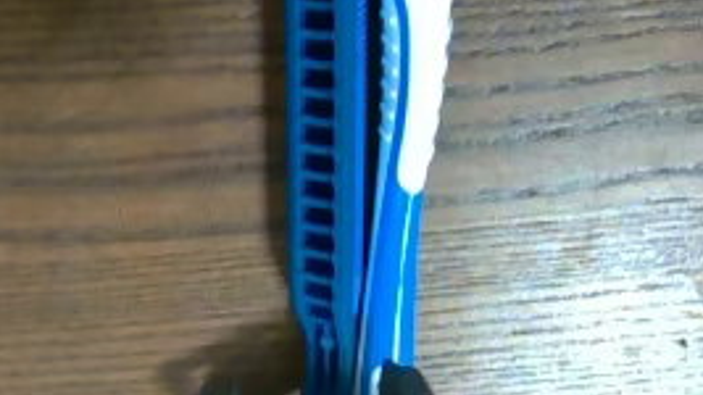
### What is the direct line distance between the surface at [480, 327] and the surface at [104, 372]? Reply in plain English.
Straight-line distance, the surface at [480, 327] to the surface at [104, 372]: 6.8 cm.

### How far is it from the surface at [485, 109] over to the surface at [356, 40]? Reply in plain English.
The distance separating the surface at [485, 109] and the surface at [356, 40] is roughly 2.9 cm.

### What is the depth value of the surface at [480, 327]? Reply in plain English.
In camera coordinates, the surface at [480, 327] has a depth of 15.9 cm.

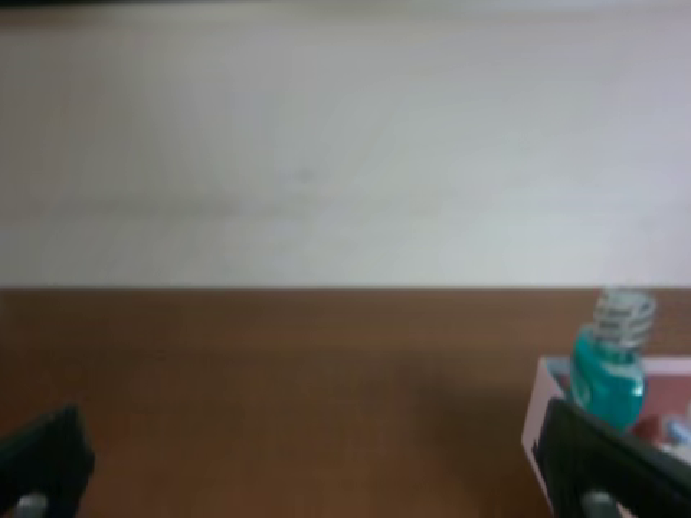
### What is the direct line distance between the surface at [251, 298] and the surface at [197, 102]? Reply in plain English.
Straight-line distance, the surface at [251, 298] to the surface at [197, 102]: 27.3 cm.

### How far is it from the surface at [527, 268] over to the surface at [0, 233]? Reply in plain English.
The distance separating the surface at [527, 268] and the surface at [0, 233] is roughly 76.5 cm.

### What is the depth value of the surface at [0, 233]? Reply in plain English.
In camera coordinates, the surface at [0, 233] has a depth of 64.7 cm.

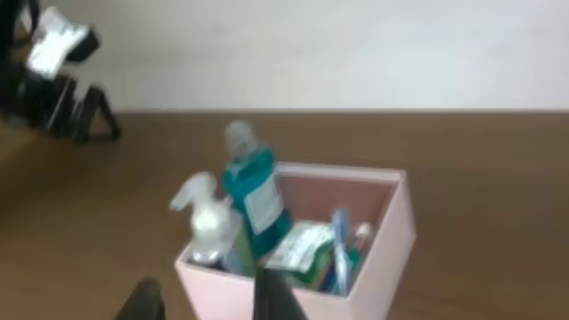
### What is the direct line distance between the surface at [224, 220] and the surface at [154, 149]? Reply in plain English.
Straight-line distance, the surface at [224, 220] to the surface at [154, 149]: 48.2 cm.

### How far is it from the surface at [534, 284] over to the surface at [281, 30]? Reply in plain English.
The distance separating the surface at [534, 284] and the surface at [281, 30] is roughly 53.7 cm.

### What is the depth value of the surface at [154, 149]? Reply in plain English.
In camera coordinates, the surface at [154, 149] has a depth of 101.6 cm.

